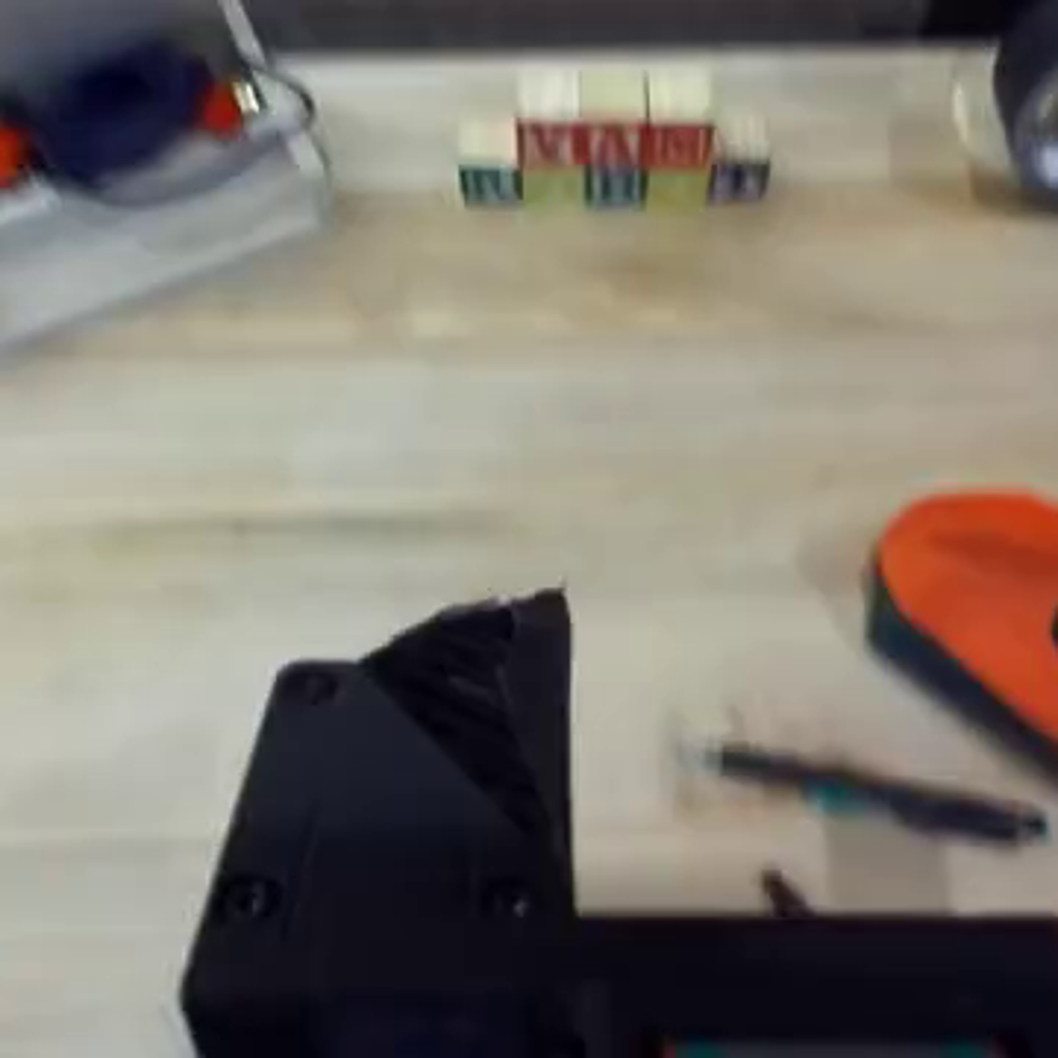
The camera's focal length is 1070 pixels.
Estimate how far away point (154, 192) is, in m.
0.487
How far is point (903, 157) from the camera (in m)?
0.551
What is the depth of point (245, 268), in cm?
51.5
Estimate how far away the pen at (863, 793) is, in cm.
40.5
